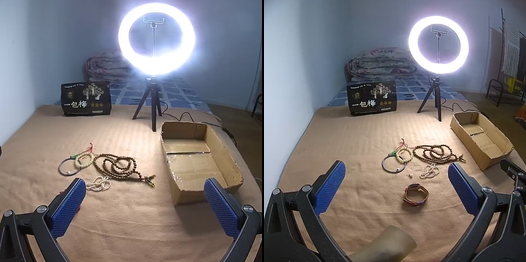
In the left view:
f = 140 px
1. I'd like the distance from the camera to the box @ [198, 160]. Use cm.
Depth: 37.3 centimeters.
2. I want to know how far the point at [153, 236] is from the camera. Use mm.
The point at [153, 236] sits about 209 millimeters away.
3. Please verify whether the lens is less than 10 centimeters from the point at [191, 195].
no
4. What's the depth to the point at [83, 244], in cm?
That's 19.2 centimeters.
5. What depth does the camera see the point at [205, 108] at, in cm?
73.7 centimeters, roughly.
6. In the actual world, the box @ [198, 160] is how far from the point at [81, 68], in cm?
approx 124.2 centimeters
